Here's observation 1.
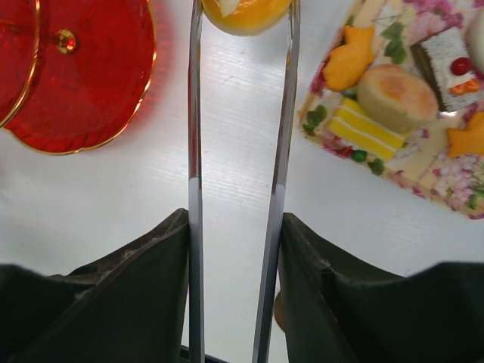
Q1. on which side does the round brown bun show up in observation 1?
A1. Right.

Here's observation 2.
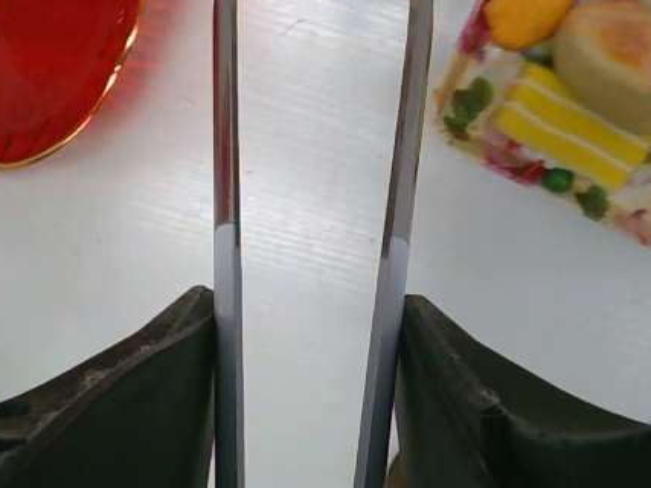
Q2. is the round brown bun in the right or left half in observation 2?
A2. Right.

